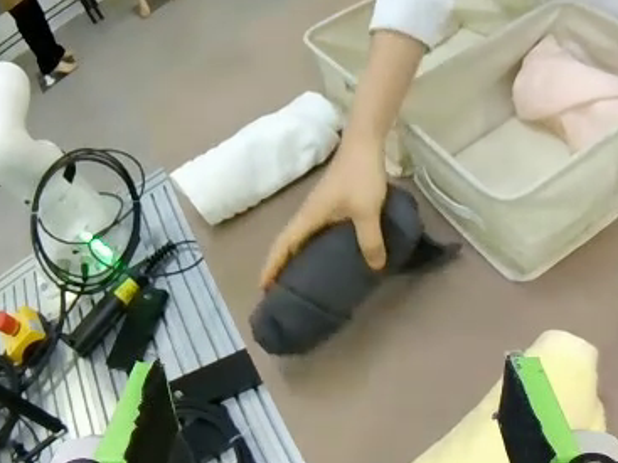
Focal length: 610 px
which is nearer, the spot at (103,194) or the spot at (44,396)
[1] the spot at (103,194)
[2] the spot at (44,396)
[2]
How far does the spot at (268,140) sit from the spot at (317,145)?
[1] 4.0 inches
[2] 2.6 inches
[2]
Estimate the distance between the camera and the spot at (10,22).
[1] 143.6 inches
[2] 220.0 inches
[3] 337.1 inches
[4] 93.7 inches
[1]
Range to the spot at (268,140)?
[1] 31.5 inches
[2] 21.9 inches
[1]
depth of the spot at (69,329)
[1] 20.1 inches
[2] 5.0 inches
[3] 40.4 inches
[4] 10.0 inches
[3]
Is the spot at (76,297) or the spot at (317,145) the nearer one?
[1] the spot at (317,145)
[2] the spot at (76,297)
[1]
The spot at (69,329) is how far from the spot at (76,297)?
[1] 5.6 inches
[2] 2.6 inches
[2]
